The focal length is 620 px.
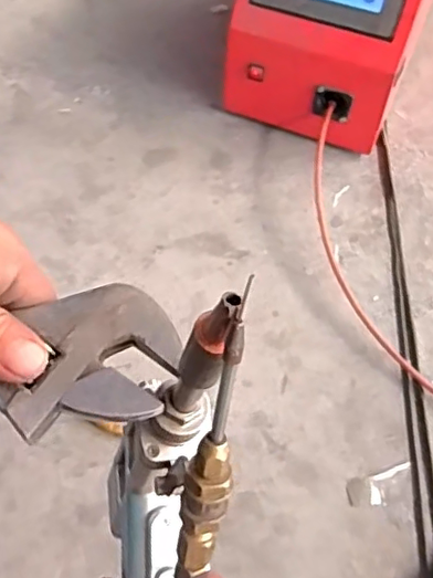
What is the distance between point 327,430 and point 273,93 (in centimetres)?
49.0

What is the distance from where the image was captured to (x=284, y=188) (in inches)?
36.40

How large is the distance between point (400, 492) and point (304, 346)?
0.19 meters

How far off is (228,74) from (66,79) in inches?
12.27

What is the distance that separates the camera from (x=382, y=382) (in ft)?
2.54

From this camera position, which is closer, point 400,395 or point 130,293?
point 130,293

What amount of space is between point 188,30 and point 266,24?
1.008 ft

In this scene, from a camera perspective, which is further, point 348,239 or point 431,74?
point 431,74

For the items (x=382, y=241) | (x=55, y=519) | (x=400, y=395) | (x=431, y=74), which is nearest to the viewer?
(x=55, y=519)

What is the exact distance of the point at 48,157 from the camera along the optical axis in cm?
93.5

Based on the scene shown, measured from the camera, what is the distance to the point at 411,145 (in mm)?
989

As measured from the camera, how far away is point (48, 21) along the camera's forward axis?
1.13m

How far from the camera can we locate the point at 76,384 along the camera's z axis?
0.895 ft

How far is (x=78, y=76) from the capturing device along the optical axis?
1055 mm

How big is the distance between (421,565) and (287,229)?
435mm

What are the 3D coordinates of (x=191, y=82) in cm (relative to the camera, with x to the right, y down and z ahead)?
(-4.2, -35.1, 102.5)

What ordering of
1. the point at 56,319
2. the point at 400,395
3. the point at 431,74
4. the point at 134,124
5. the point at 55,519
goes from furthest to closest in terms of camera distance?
the point at 431,74 → the point at 134,124 → the point at 400,395 → the point at 55,519 → the point at 56,319

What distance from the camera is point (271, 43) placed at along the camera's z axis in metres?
0.86

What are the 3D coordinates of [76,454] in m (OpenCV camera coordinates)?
(-0.155, 0.180, 0.721)

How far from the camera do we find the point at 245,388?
0.77 metres

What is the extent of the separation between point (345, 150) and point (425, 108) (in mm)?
191

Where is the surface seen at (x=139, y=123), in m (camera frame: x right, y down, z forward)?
(-0.124, -0.268, 0.979)

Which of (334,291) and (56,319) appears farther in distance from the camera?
(334,291)
